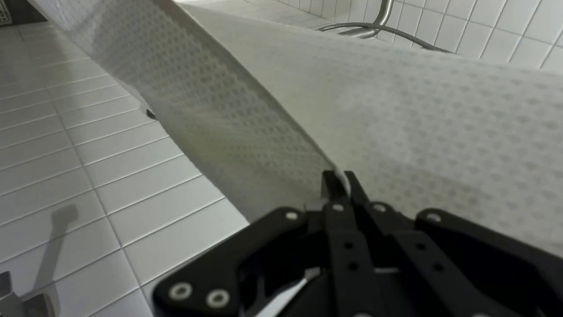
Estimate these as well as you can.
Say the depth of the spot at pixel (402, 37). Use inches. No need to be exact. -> about 39 inches
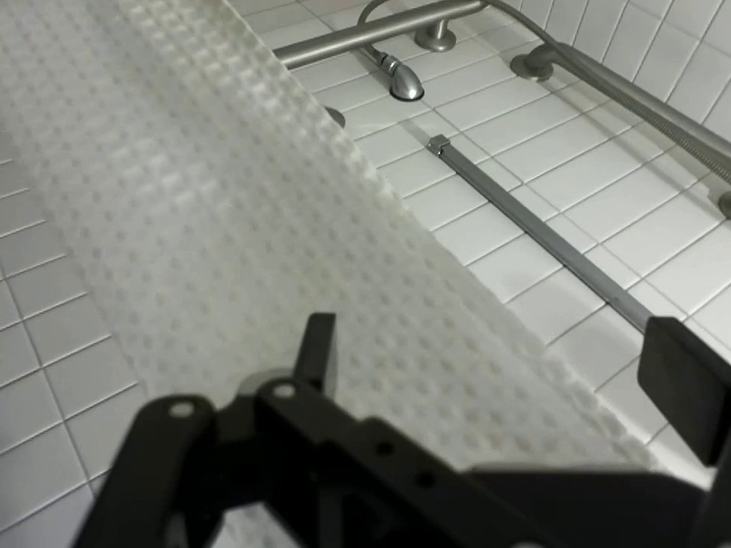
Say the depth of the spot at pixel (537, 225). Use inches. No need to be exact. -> about 31 inches
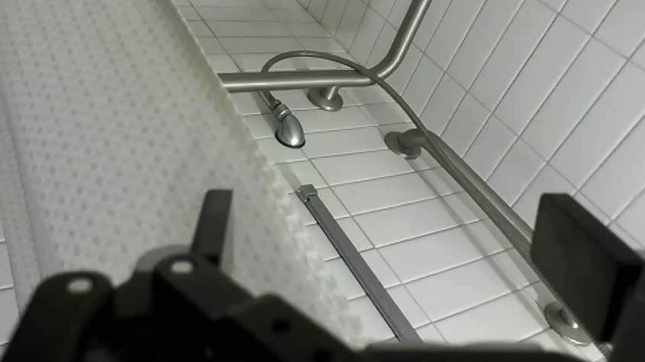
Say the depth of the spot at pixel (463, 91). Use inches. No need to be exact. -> about 49 inches
